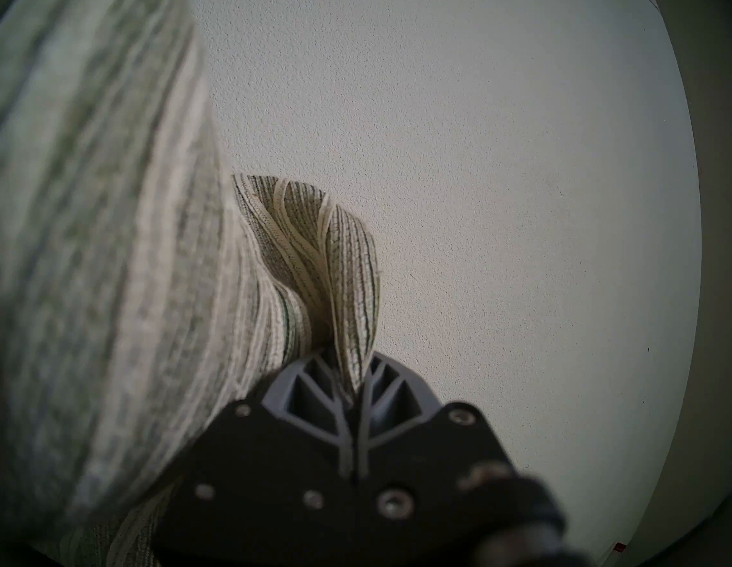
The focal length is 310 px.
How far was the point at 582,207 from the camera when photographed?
60.6 cm

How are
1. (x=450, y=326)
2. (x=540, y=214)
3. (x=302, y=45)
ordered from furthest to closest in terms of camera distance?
(x=540, y=214)
(x=450, y=326)
(x=302, y=45)

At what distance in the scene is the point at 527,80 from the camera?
50.5cm

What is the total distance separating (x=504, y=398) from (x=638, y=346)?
60.4 centimetres

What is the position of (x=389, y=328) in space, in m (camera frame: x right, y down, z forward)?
(0.034, 0.062, 0.433)

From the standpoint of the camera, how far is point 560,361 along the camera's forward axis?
2.052ft

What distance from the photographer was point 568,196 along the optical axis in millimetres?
581

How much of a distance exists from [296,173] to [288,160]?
17 millimetres

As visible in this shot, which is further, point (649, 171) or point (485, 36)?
point (649, 171)

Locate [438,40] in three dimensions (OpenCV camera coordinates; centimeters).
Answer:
(11.2, -36.2, 41.5)

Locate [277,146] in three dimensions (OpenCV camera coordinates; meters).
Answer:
(-0.101, -0.157, 0.339)

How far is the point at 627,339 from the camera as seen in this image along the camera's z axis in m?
0.771

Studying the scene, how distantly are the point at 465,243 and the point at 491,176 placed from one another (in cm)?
12.0

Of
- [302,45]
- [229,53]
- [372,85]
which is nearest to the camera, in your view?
[229,53]

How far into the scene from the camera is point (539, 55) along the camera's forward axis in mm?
515

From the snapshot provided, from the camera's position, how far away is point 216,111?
0.305 metres

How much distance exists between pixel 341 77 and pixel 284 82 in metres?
0.075

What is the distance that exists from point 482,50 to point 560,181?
0.934 ft

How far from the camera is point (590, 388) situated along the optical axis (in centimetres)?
70.3

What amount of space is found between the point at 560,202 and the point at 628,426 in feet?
2.739

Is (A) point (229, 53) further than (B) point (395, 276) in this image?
No

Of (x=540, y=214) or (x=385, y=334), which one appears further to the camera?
(x=540, y=214)

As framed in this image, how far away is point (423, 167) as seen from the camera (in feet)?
1.401
